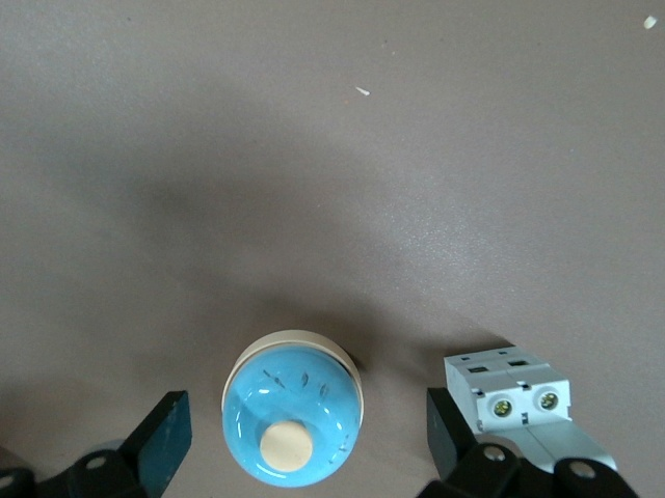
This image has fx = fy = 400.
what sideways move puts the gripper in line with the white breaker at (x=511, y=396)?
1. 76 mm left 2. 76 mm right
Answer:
2
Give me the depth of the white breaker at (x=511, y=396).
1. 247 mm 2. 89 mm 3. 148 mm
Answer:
3
